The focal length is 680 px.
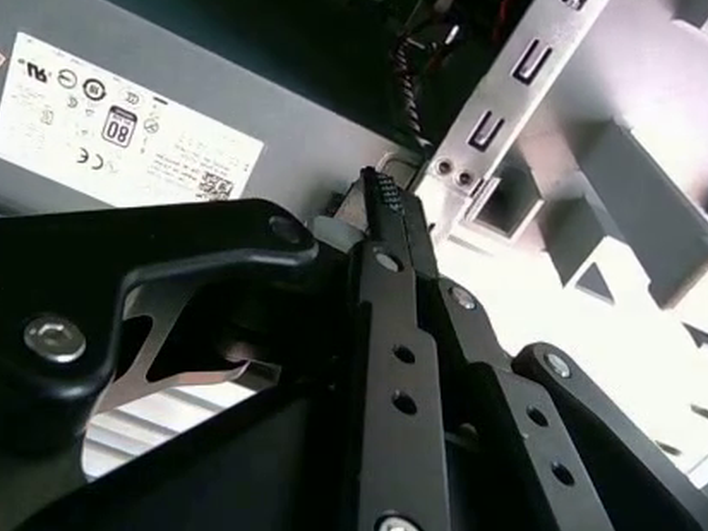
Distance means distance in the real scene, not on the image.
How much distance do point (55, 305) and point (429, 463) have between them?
0.047 metres

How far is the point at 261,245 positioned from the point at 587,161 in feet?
0.981

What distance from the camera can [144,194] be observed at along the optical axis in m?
0.217

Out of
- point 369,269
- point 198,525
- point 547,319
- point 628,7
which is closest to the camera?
point 198,525

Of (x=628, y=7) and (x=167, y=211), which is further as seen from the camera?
(x=628, y=7)

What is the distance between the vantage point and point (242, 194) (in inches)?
8.54

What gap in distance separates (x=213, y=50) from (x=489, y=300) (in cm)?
28.0

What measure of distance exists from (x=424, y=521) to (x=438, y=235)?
0.145 m

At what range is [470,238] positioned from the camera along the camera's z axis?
0.406m

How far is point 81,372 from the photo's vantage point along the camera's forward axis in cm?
7.2

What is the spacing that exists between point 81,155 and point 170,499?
16.8cm

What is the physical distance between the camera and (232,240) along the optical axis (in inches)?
4.17

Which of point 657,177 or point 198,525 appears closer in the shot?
point 198,525

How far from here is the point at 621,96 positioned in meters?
0.353

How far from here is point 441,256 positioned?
0.412 m

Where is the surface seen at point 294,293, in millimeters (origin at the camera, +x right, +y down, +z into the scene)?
(-10, 5, 115)

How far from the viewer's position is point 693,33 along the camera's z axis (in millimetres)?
334

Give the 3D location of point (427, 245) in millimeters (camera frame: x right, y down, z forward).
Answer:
(15, -4, 142)

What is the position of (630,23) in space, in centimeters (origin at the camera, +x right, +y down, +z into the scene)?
(13.5, -11.9, 33.3)

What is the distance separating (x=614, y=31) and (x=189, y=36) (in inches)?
9.10

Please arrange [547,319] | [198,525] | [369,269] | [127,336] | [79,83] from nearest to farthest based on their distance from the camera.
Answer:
[198,525]
[127,336]
[369,269]
[79,83]
[547,319]

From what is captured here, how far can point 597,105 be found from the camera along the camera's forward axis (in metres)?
0.355

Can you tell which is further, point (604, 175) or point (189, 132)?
point (604, 175)
